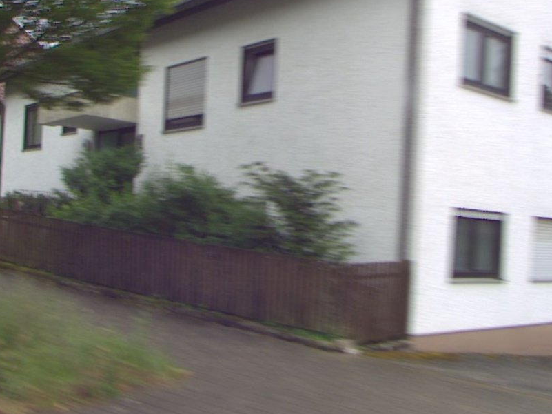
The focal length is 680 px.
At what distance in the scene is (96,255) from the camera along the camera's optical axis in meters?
10.4

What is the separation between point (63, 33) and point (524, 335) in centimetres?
839

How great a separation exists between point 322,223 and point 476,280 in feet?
8.33

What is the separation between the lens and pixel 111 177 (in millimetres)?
12934

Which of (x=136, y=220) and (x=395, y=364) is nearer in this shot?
(x=395, y=364)

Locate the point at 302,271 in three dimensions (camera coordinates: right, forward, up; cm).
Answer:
(33, 852, -78)

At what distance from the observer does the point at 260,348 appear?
7.97 metres

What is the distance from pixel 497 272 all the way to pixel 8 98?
1604 centimetres

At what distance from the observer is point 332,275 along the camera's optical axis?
8.35m

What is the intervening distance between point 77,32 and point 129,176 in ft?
23.0

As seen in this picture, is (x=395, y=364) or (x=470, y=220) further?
(x=470, y=220)

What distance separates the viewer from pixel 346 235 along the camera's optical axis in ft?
30.7

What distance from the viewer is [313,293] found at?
336 inches

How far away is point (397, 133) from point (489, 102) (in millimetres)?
1704

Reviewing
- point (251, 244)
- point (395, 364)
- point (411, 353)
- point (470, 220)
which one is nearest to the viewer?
point (395, 364)

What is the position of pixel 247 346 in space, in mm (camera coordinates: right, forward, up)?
(-345, 7990, -1591)

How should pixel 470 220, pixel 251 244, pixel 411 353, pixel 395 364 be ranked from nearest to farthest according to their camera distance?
pixel 395 364 → pixel 411 353 → pixel 251 244 → pixel 470 220

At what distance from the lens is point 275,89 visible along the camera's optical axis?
11.4 m

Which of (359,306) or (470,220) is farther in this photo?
(470,220)

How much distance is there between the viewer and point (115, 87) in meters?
6.87

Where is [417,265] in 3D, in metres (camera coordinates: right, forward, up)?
(1.89, 9.24, -0.76)

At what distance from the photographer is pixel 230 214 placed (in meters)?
10.2

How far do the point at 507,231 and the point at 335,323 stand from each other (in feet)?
10.4
